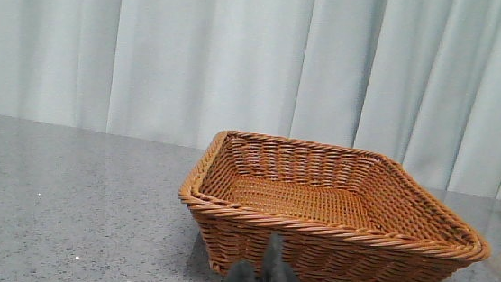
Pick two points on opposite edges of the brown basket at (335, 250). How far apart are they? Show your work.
Actual size ≈ 24.1 cm
Edges: (179, 195), (484, 239)
Size in the image = √((484 - 179)² + (239 - 195)²) = 308 px
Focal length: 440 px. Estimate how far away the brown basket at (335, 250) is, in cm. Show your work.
Depth = focal length · actual size / size in the image = 440 · 24.1 / 308 = 34.4 cm
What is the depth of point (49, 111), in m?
0.766
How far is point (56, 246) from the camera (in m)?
0.360
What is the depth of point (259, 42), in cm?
73.0
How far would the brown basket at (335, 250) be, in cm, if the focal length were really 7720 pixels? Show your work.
Depth = focal length · actual size / size in the image = 7720 · 24.1 / 308 = 604.1 cm
